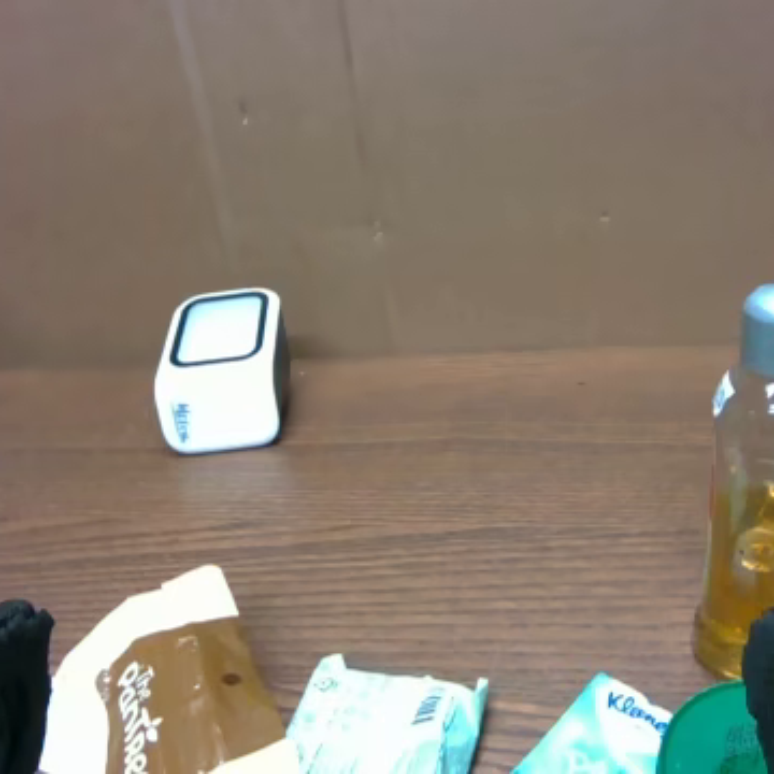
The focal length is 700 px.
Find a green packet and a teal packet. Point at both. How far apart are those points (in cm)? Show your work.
Green packet: pixel (383, 723), depth ≈ 27.1 cm
Teal packet: pixel (603, 740), depth ≈ 24.6 cm
Offset in the image plane ≈ 7.9 cm
Depth offset = 27.1 - 24.6 = 2.5 cm
Straight-line distance = √(offset in the image plane² + depth offset²) = √(7.9² + 2.5²) = 8.3 cm
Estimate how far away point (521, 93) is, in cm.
53.7
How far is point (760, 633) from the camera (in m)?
0.092
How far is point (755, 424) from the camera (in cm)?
24.8
